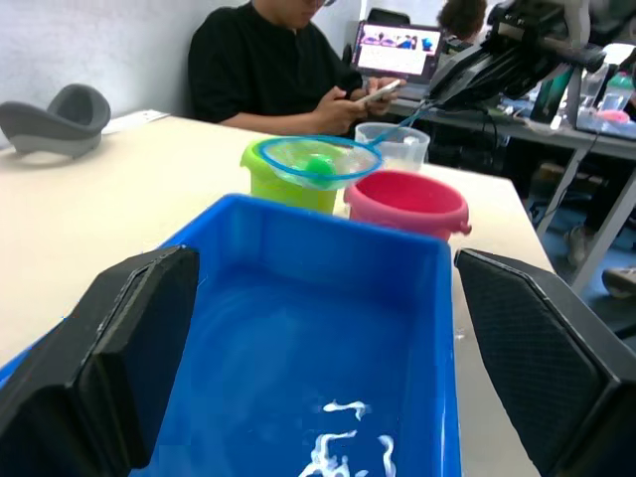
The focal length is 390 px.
Looking at this photo, what's the depth of the point at (293, 18)?
969 millimeters

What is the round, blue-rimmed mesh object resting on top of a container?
A small net

Which lies at the greater depth: the point at (359, 55) or the point at (340, 159)?
the point at (359, 55)

Find the depth of the point at (604, 245).
1228 millimeters

Which object, the seated person near (278, 71) or the point at (166, 274), has more distance to the camera?
the seated person near (278, 71)

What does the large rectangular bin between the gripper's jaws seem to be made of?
Plastic

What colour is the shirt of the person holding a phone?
Black

